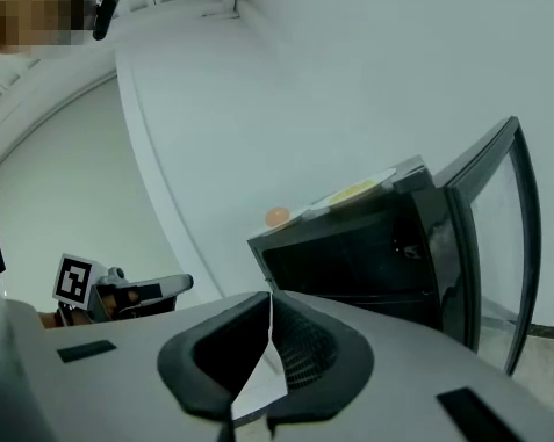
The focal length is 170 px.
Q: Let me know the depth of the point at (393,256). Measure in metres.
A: 0.251 m.
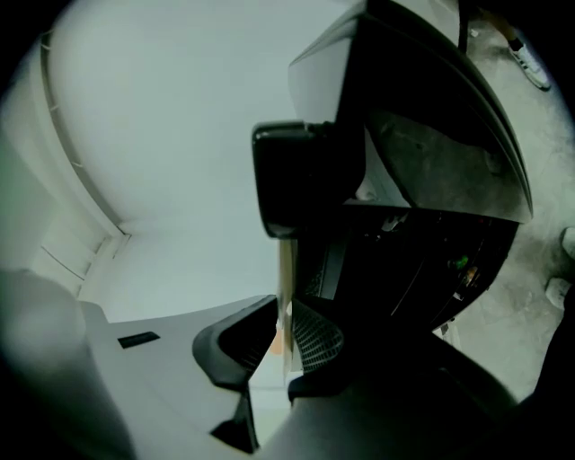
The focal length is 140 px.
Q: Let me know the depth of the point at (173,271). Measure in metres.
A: 0.716 m.
